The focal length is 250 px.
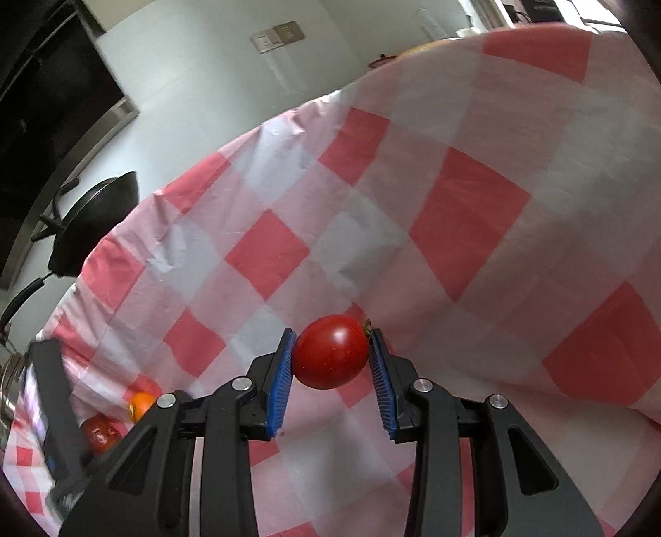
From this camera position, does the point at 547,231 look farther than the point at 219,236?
No

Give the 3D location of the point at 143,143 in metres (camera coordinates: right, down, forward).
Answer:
(-0.548, -0.381, 0.516)

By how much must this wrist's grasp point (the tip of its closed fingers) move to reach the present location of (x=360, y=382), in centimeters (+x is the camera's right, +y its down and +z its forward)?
(1.7, 3.4, 2.5)

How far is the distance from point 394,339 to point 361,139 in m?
0.13

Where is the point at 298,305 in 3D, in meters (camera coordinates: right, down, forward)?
(-0.024, 0.023, 0.182)

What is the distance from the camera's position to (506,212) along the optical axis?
0.269 feet

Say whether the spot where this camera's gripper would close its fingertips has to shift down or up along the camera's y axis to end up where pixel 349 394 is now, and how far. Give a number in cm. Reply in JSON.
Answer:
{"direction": "down", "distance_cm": 4.2}

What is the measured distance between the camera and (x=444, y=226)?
11.0cm

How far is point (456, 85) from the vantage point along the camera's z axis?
85 mm

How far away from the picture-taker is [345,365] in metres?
0.10

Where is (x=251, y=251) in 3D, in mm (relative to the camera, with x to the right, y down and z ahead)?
(-61, -17, 185)

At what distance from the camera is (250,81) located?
58.0 cm

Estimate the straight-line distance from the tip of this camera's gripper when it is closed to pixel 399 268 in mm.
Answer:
54

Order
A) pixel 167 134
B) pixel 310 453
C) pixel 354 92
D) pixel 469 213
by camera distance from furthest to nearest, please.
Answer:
pixel 167 134
pixel 354 92
pixel 310 453
pixel 469 213

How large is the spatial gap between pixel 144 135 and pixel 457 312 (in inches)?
33.02

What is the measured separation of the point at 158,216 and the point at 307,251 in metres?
0.12

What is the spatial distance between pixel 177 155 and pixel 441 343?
2.586ft

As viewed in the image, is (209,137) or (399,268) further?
(209,137)

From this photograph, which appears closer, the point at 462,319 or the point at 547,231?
the point at 547,231

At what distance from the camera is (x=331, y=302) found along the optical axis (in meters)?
0.17

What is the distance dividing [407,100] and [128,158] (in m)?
0.79

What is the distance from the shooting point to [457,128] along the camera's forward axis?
93mm

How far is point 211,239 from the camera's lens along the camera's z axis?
7.04 inches

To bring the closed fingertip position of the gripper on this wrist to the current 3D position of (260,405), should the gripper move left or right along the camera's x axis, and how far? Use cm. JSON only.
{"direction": "left", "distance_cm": 2.3}

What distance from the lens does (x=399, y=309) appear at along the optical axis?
0.14 m

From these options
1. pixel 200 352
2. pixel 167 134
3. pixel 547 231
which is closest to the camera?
pixel 547 231

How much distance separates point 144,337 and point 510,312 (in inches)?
10.56
